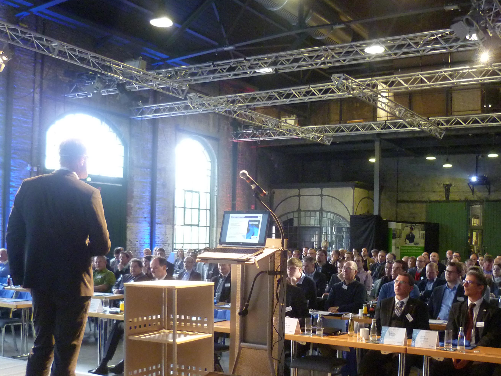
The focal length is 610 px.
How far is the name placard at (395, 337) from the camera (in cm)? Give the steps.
Edge pixels: (381, 336), (406, 336)
Actual size ≈ 22.2 cm
Size in the image = 406 - 381 = 25 px
Distance = focal length × actual size / size in the image = 610 × 22.2 / 25 = 541.7 cm
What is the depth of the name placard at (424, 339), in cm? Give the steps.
Edge pixels: (412, 337), (437, 340)
Actual size ≈ 22.3 cm
Size in the image = √((437 - 412)² + (340 - 337)²) = 25 px
Distance = focal length × actual size / size in the image = 610 × 22.3 / 25 = 544.1 cm
